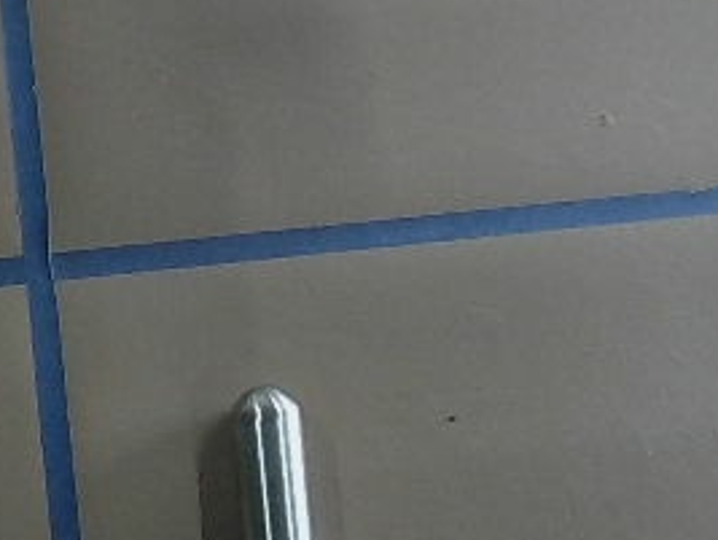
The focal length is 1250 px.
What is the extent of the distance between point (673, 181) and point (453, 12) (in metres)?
0.099

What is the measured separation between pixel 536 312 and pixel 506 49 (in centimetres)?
9.5

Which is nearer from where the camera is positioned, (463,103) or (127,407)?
(127,407)

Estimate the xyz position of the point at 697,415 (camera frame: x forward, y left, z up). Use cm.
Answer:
(45.4, -11.7, -5.1)

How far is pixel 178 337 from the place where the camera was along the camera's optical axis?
423mm

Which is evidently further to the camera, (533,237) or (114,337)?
(533,237)

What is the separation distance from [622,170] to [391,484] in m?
0.139

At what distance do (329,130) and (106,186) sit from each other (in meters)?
0.081

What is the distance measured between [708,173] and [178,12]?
197 mm

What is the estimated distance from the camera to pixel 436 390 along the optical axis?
438mm

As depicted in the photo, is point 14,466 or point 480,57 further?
point 480,57

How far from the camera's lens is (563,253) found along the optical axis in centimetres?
45.3

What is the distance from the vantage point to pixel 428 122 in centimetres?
45.0

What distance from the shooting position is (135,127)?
0.430 metres

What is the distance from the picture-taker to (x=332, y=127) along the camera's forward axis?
444mm

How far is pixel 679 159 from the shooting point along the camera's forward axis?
46.6 centimetres

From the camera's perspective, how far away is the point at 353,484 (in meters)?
0.428

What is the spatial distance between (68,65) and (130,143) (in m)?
0.035

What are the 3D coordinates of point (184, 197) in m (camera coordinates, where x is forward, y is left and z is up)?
(0.430, 0.060, 0.025)

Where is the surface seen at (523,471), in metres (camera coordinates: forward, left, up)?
(0.440, -0.056, -0.070)

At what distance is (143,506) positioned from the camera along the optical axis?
1.355 ft
